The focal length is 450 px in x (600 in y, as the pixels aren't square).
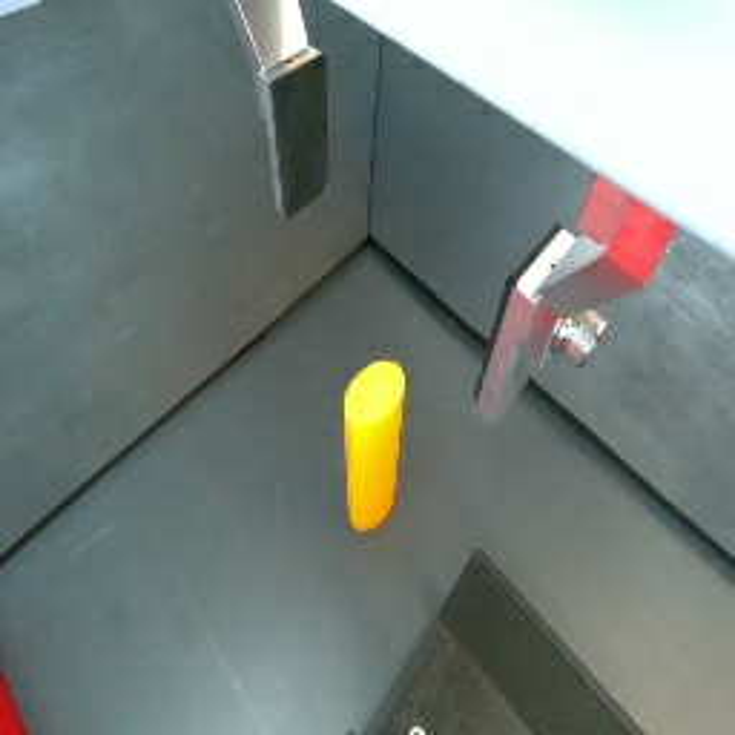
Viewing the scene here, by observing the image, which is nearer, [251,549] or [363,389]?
[363,389]

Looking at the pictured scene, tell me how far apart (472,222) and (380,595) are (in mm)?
226

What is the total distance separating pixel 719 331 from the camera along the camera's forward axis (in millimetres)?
278

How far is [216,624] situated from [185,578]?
3.1 cm

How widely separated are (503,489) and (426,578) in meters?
0.07

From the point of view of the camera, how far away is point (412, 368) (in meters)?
0.35

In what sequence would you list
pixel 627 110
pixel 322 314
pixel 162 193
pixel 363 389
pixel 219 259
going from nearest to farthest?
pixel 627 110
pixel 363 389
pixel 162 193
pixel 219 259
pixel 322 314

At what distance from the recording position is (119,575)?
0.919 feet

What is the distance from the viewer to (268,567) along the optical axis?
28.3cm

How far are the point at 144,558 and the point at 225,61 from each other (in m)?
0.27

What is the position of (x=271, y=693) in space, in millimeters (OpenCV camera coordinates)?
(-49, 136, 250)

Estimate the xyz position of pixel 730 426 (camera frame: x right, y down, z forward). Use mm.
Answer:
(229, 26, 274)

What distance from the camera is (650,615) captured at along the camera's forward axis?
26.8 cm

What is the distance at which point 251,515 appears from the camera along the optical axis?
298mm

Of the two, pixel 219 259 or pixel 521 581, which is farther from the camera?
pixel 219 259

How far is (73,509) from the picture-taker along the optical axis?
30.0cm

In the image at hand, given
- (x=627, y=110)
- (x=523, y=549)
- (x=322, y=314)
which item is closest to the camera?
(x=627, y=110)

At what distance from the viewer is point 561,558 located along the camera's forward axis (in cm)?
28.5

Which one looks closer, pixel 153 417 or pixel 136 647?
pixel 136 647

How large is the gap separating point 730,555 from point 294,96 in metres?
0.34

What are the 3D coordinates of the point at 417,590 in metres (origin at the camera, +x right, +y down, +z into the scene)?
(0.036, 0.101, 0.276)

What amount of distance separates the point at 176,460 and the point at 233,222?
140 millimetres

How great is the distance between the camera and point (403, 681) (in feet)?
0.81
